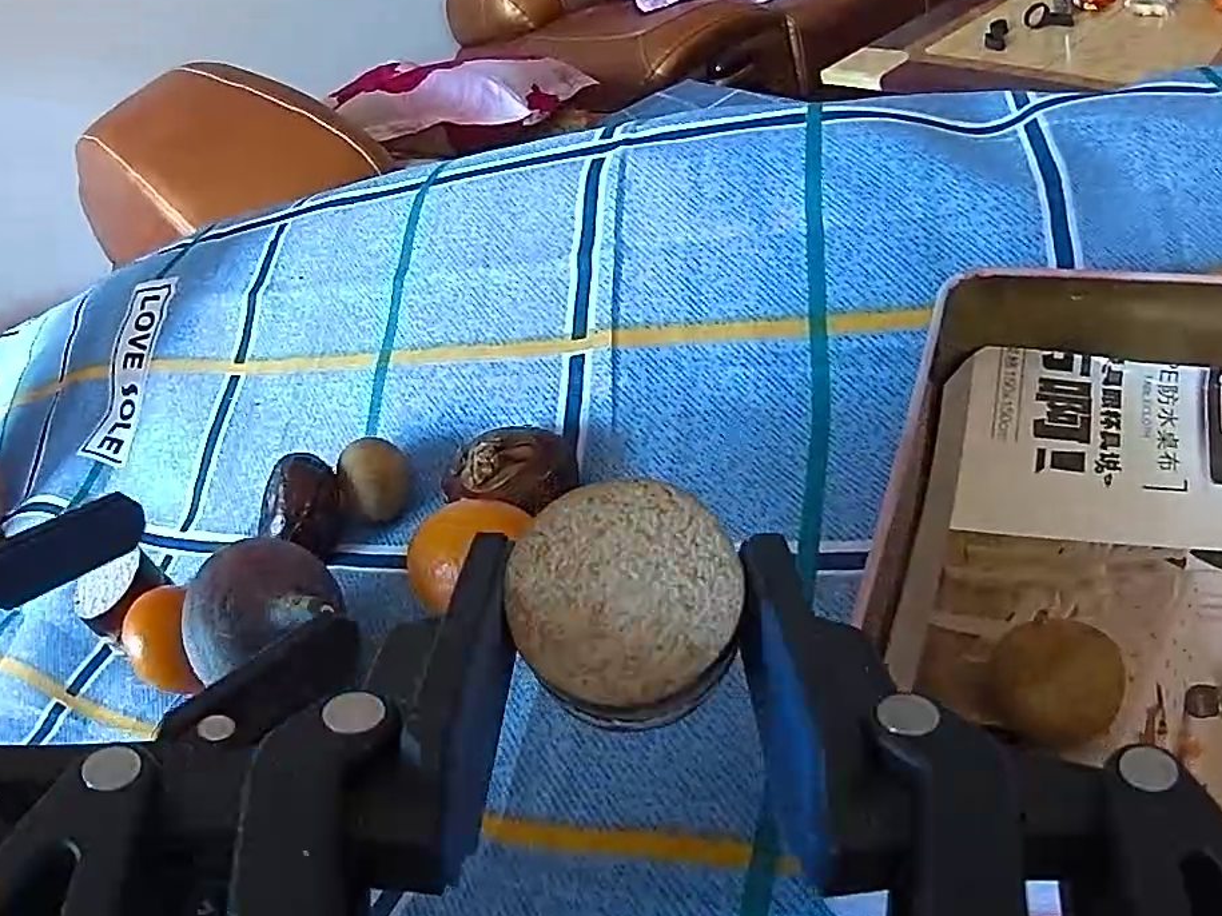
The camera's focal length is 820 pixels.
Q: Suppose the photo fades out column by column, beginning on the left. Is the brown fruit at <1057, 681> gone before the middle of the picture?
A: no
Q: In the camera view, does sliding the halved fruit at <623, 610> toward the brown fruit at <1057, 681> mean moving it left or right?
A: right
